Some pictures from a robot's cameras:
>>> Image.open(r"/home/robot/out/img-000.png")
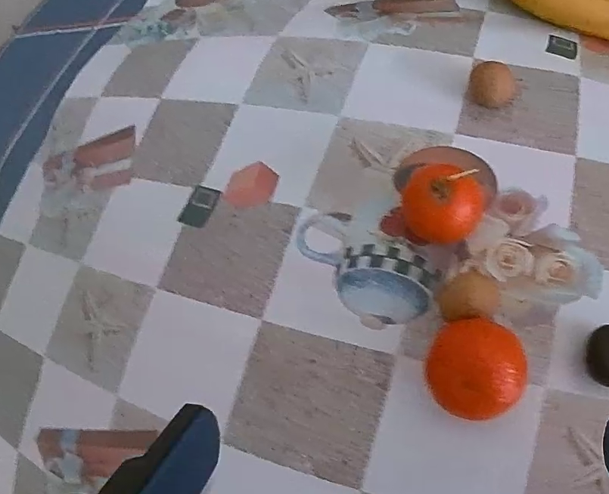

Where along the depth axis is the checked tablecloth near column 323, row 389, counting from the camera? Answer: approximately 19.9 cm
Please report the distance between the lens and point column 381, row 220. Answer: approximately 22.7 cm
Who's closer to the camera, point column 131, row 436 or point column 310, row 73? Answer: point column 131, row 436
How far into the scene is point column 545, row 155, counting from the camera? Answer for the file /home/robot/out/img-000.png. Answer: approximately 21.7 cm
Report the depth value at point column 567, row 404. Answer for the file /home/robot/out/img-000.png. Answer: approximately 16.6 cm
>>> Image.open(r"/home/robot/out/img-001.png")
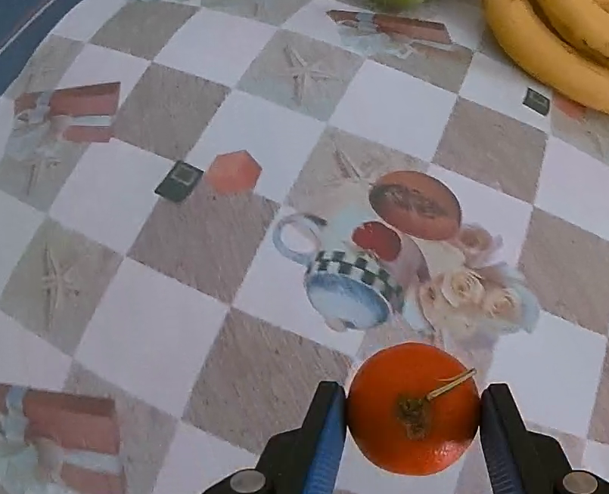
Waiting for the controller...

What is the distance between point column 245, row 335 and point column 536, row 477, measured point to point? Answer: approximately 16.8 cm
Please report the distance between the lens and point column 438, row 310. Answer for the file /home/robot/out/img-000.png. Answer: approximately 20.0 cm
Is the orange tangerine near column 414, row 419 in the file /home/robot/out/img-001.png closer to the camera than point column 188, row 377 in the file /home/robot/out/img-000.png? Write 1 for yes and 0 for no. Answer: 1
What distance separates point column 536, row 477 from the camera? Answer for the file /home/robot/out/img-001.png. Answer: approximately 7.3 cm
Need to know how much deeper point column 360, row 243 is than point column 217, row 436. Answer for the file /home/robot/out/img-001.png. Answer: approximately 4.2 cm
